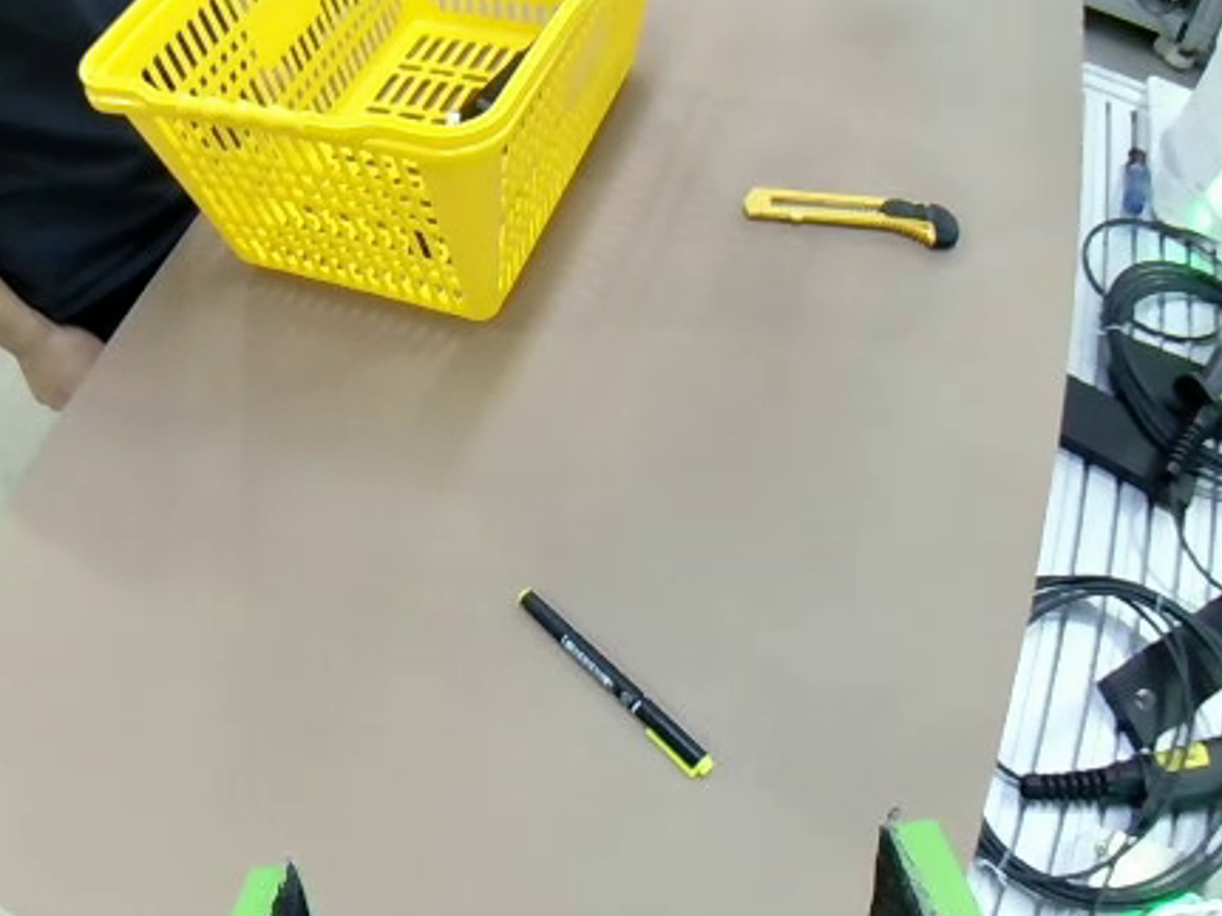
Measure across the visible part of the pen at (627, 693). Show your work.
True size ≈ 13.4 cm
Edge pixels: (525, 591), (707, 774)
Apparent size = √((707 − 525)² + (774 − 591)²) = 258 px
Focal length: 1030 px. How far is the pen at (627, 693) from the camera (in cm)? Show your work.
Distance from the camera = focal length × true size ÷ apparent size = 1030 × 13.4 ÷ 258 = 53.5 cm
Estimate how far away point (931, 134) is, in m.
0.673
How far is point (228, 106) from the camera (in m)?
0.461
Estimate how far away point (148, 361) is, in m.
0.632
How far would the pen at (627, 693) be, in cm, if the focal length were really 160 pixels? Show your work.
Distance from the camera = focal length × true size ÷ apparent size = 160 × 13.4 ÷ 258 = 8.3 cm
